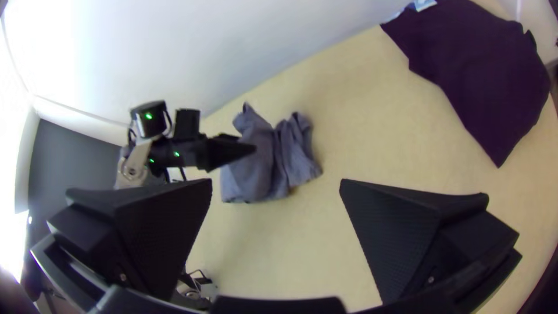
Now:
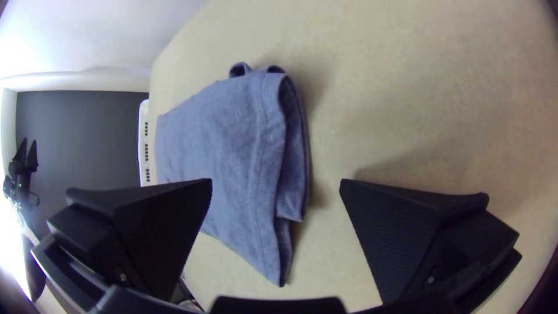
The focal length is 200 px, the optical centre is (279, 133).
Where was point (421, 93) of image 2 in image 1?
[357, 109]
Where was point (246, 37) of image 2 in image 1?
[293, 104]
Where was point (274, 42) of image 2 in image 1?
[307, 104]
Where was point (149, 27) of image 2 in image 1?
[200, 96]
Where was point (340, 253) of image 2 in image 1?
[345, 171]
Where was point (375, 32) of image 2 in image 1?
[342, 96]
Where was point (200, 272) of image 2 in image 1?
[246, 267]
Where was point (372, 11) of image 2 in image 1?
[341, 89]
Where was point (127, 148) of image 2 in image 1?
hidden
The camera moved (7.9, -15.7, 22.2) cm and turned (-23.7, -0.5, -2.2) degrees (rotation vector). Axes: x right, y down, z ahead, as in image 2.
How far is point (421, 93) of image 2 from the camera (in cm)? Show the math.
Same point in image 1: (357, 109)
Lens distortion: too large to triangulate
Depth by eye ≈ 8.5 cm
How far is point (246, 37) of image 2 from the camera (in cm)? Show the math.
Same point in image 1: (293, 104)
Lens distortion: too large to triangulate
Depth by eye ≈ 19.0 cm
